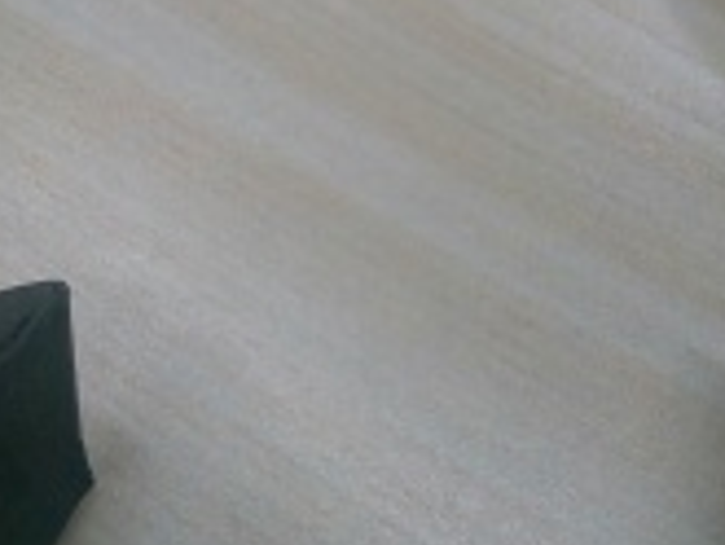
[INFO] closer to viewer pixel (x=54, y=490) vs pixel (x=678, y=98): pixel (x=54, y=490)
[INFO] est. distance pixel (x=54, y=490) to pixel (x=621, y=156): 82 mm
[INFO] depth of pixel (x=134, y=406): 110 mm
